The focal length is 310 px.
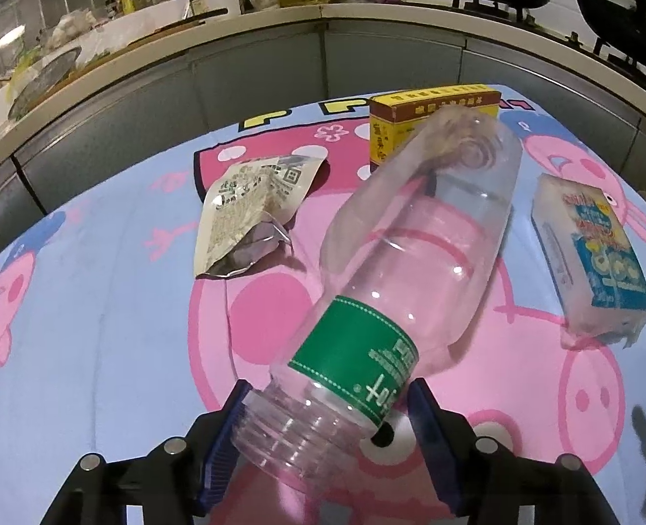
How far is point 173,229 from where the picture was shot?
0.197 m

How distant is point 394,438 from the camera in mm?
105

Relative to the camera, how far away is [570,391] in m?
0.107

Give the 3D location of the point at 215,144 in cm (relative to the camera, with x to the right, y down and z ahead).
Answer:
(-10.4, -11.8, 27.4)

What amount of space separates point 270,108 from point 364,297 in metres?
0.737

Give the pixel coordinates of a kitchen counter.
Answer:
[282,22]

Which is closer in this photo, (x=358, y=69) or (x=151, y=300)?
(x=151, y=300)

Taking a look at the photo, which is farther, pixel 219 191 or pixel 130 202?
pixel 130 202

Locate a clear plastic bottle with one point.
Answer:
(403, 270)

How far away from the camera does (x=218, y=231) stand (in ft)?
0.562

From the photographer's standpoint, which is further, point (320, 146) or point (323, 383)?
point (320, 146)

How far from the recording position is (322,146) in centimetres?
24.5

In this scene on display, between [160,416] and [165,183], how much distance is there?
0.199m

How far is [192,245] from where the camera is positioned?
18.4cm

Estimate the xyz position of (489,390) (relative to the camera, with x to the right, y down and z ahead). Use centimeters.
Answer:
(7.4, 5.5, 11.4)

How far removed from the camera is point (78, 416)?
0.114 meters

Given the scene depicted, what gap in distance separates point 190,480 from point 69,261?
232mm

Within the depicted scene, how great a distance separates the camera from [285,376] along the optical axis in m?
0.087

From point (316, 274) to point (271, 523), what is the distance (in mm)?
120

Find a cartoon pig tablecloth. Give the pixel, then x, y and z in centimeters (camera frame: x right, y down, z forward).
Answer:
[98, 323], at (-14.1, 3.2, 15.3)
